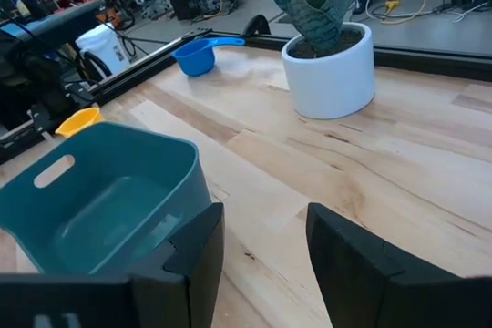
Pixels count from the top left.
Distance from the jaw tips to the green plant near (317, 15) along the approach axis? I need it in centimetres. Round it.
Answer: 23 cm
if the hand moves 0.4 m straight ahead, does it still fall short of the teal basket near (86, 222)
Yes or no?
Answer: no
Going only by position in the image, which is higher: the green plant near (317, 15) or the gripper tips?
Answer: the green plant near (317, 15)
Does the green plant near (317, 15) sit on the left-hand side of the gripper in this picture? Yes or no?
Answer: no
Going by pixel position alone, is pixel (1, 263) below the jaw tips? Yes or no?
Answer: yes
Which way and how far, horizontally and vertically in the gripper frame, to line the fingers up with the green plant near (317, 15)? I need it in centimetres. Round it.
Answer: 7 cm to the right; 9 cm up
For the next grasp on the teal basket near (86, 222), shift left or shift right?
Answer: left
